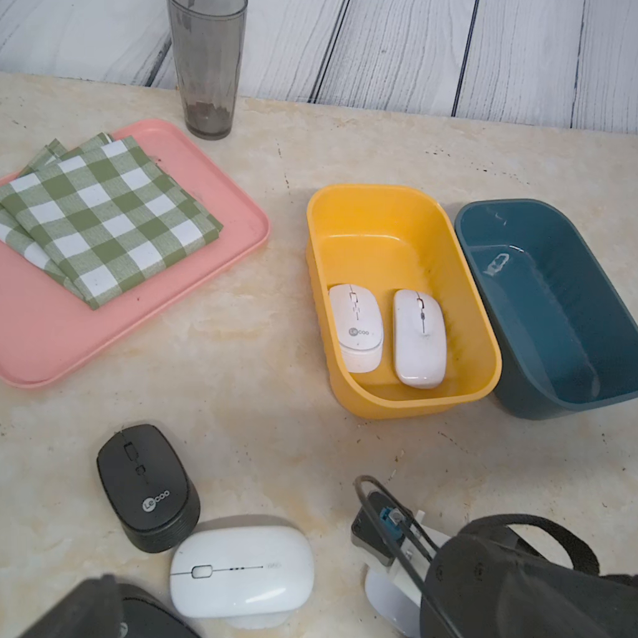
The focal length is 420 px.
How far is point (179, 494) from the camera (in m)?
0.319
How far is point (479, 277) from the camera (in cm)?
41.8
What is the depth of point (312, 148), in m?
0.553
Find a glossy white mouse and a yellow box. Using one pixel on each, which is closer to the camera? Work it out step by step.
Glossy white mouse: pixel (352, 301), depth: about 42.5 cm
Yellow box: pixel (381, 231), depth: about 50.0 cm
Comparison: 42.5 < 50.0
Closer: glossy white mouse
